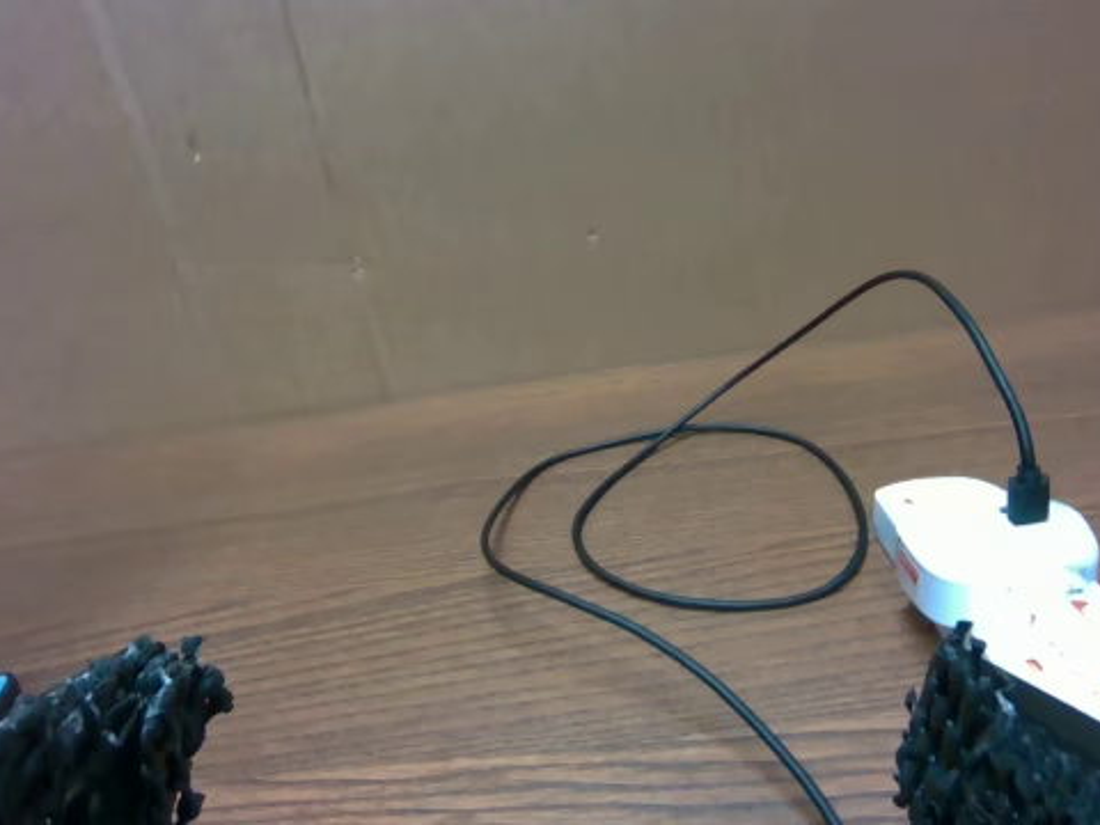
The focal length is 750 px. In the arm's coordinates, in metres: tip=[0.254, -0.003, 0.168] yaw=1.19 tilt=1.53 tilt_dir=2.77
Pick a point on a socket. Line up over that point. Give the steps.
Socket: at (1004, 562)
Where the gripper would land: below the image
Error right in the image ≈ 0.150 m
Error up in the image ≈ 0.158 m
Image right, in the arm's axes = (cos(yaw), sin(yaw)) = (cos(1.19), sin(1.19)) = (0.372, 0.928)
Image up, in the arm's axes = (-sin(yaw), cos(yaw)) = (-0.928, 0.372)
Move = error right · image right + error up · image up = 0.150 · (0.372, 0.928) + 0.158 · (-0.928, 0.372) = (-0.091, 0.198) m
Target = tip + move = (0.254, -0.003) + (-0.091, 0.198) = (0.163, 0.195) m
Length of the move = √((-0.091)² + 0.198²) = 0.218 m
Lined up before moving (within 0.02 m)? 0.218 ≥ 0.02, so no
